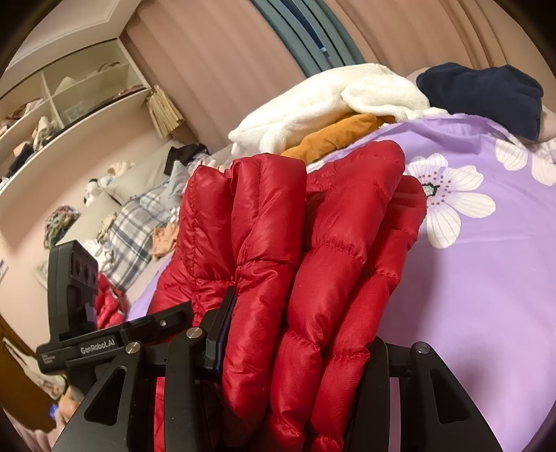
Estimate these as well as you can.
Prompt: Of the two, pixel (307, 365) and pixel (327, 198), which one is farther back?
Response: Pixel (327, 198)

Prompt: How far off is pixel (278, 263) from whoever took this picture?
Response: 89 mm

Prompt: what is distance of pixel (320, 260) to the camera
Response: 82 mm

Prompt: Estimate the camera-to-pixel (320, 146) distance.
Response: 422 mm

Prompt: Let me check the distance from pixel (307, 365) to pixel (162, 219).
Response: 1026 mm

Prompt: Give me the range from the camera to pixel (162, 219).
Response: 917 mm

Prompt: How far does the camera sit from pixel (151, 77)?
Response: 1045 mm

